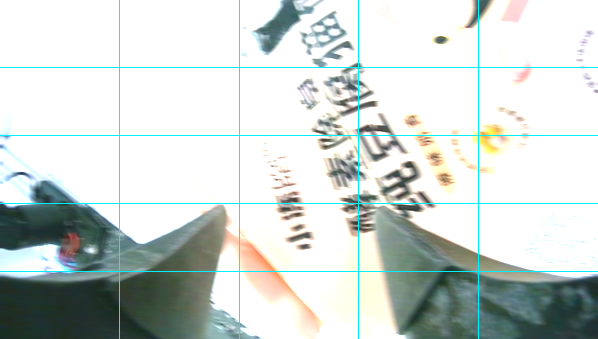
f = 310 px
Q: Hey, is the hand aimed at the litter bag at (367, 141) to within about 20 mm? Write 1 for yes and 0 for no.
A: 0
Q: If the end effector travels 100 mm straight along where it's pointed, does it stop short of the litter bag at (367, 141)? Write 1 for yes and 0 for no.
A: 0
